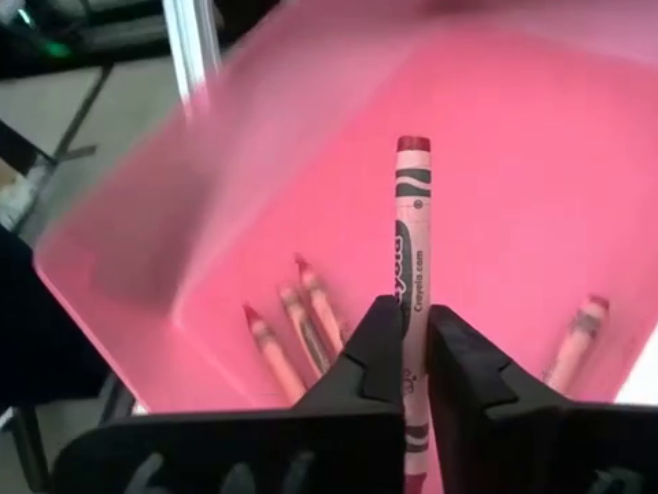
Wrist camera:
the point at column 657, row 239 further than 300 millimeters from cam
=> No.
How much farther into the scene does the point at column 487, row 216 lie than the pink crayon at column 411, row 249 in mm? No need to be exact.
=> 95 millimeters behind.
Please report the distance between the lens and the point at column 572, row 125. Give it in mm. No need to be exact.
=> About 200 millimeters.
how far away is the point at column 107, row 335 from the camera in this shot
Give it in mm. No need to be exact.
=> About 169 millimeters.
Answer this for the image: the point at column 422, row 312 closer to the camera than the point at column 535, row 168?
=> Yes.
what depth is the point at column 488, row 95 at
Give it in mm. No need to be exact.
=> I'd say 225 millimeters.
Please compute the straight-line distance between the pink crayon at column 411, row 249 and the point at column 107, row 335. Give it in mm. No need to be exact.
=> About 125 millimeters.
